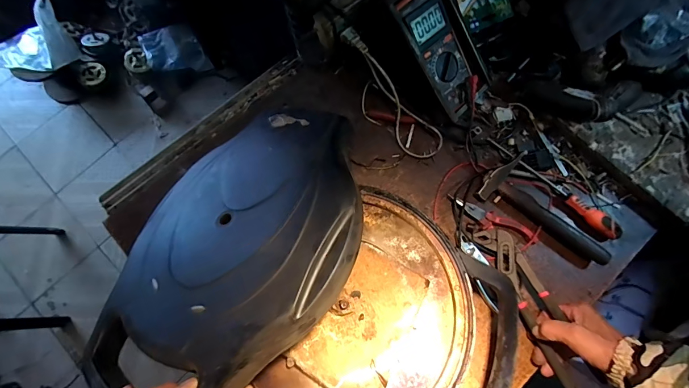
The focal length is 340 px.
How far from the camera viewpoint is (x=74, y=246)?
1.22 m

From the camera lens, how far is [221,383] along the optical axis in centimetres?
30.9

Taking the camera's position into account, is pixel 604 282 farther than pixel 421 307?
Yes

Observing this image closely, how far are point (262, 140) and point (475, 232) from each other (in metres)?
0.34

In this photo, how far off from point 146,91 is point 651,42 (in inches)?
61.05

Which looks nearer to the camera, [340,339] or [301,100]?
[340,339]

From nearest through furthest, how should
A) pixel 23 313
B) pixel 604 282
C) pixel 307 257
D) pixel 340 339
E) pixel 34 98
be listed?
pixel 307 257
pixel 340 339
pixel 604 282
pixel 23 313
pixel 34 98

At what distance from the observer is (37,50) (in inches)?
48.72

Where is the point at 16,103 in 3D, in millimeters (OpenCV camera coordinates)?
(-1340, -369, 1369)

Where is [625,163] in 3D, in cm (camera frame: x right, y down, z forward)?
(43.5, -4.8, 52.0)

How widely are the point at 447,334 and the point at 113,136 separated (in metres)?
1.50

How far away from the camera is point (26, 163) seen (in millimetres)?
1304

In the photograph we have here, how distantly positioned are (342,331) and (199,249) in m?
0.19

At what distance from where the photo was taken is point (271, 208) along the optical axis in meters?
0.40

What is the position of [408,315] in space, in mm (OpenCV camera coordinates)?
(75, 142, 395)

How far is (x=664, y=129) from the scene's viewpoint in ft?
1.76

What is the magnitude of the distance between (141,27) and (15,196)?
810 millimetres

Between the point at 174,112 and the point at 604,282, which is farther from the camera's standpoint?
the point at 174,112

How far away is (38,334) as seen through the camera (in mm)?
1157

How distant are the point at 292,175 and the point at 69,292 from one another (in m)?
1.26

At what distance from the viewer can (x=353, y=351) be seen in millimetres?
389

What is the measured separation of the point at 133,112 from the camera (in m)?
1.38

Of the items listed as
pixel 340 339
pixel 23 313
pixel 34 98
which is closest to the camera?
pixel 340 339
